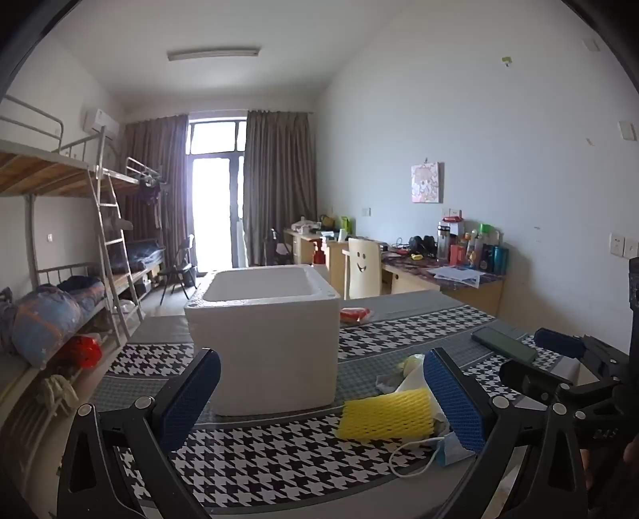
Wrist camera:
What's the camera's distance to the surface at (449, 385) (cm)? About 8.1 cm.
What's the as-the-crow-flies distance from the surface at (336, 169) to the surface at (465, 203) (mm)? Straight line: 2158 mm.
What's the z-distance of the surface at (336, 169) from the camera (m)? 3.081 m from the camera.
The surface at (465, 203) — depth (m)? It's 1.299 m away.
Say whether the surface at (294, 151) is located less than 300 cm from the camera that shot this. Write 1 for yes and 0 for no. 0
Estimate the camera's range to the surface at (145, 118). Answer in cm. Looks like 261.3 cm.
